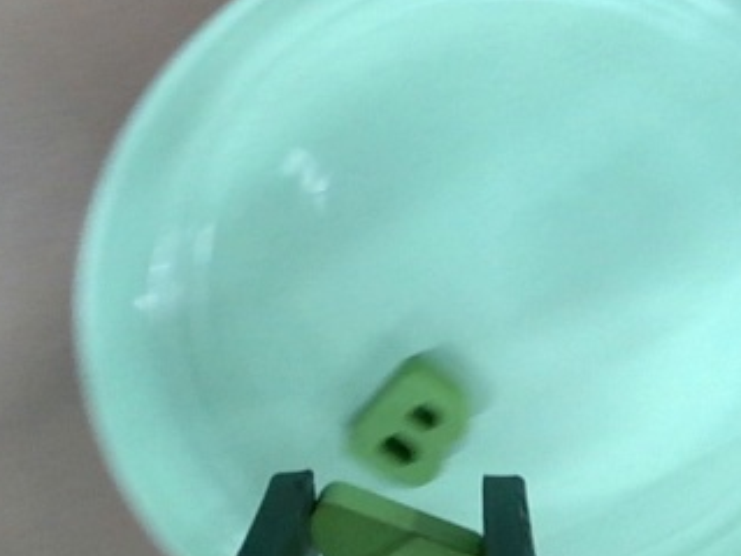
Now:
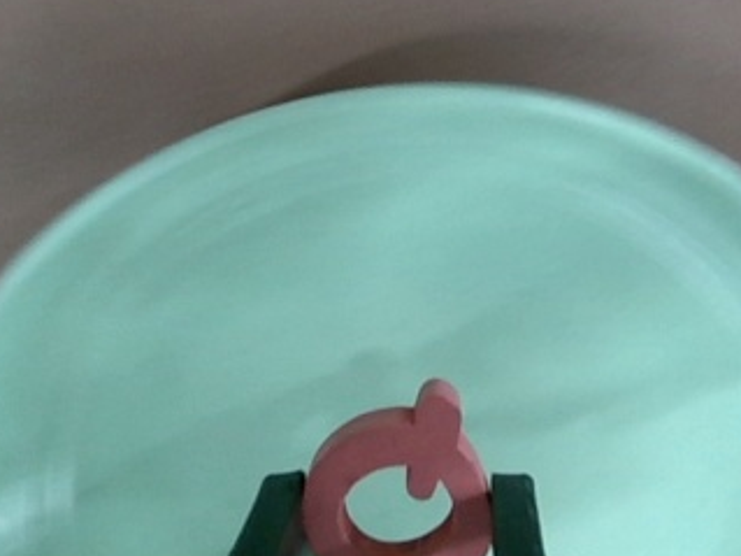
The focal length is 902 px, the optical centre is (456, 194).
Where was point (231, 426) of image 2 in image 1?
[328, 251]
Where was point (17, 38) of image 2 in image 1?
out of view
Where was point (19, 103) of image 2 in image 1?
out of view
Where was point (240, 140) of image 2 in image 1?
out of view
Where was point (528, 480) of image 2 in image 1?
on the gripper
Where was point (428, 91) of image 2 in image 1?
out of view
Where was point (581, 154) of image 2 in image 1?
out of view
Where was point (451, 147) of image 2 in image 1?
out of view
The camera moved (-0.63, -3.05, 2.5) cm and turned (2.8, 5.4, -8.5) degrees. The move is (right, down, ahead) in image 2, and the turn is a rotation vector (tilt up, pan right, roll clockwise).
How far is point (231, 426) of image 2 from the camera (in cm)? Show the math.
Same point in image 1: (328, 251)
Lens distortion: small
With the camera's turn undone = (328, 251) rotated by (-2.8, -5.4, 8.5) degrees = (229, 270)
Shift in y = 270 - 426 = -156 px
Pixels from centre = 270 - 194 = 76 px
Depth = (focal length × move down - pixels from centre × move ahead) / shift = (902 × (-3.05) - 76 × 2.5) / (-156) = (-2751.1 - 190) / (-156) = -2941.1 / (-156) = 18.9 cm
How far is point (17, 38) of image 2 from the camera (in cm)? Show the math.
Same point in image 1: out of view, so can't triangulate
Estimated depth ≈ 16.9 cm
